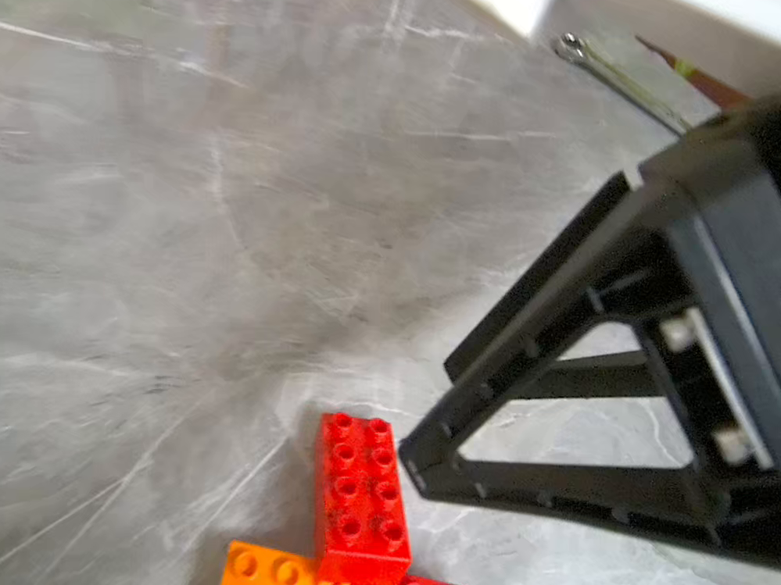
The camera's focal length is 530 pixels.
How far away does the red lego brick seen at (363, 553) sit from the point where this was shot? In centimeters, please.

Estimated at 18.7 centimeters.

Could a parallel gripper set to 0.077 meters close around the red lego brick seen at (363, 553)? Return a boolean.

True

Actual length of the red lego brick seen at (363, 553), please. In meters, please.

It's 0.063 meters long.

